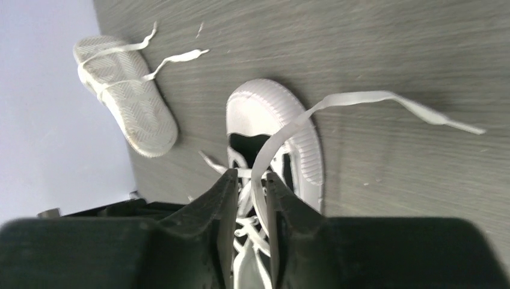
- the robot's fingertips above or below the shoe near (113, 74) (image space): Below.
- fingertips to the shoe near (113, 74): 0.38 meters.
